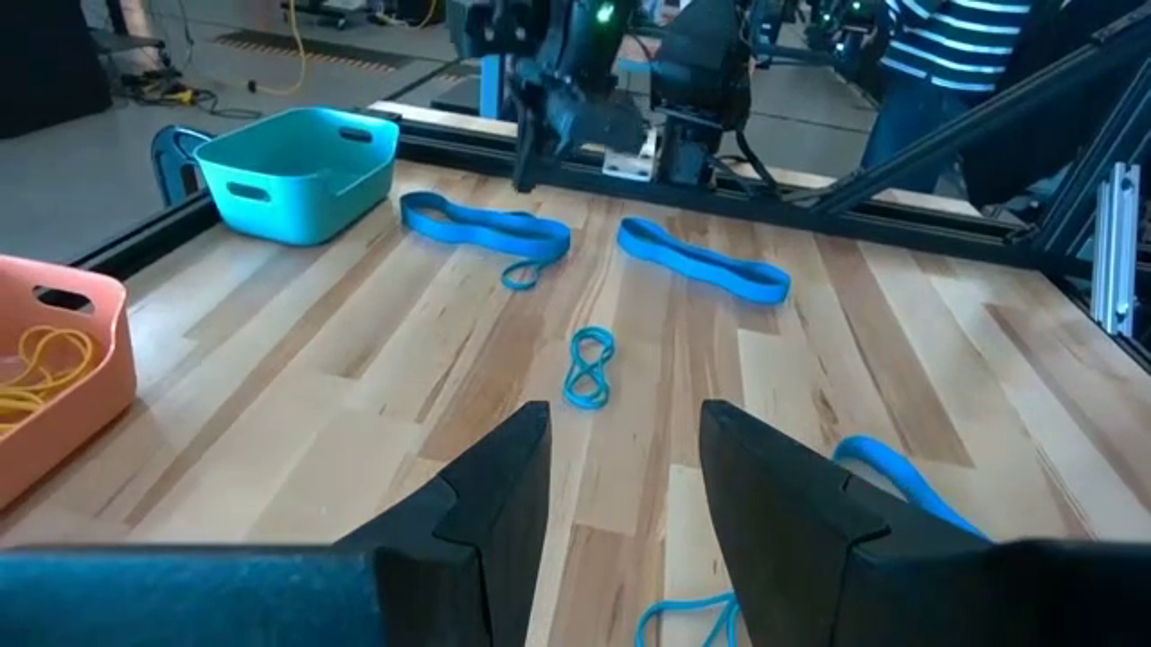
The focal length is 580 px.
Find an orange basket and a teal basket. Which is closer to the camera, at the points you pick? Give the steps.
Orange basket: at (94, 401), depth ≈ 26.2 cm
Teal basket: at (285, 151), depth ≈ 50.6 cm
Comparison: 26.2 < 50.6
Answer: orange basket
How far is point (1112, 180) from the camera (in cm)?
50.5
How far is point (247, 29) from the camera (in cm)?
438.8
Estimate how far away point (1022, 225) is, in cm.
58.1
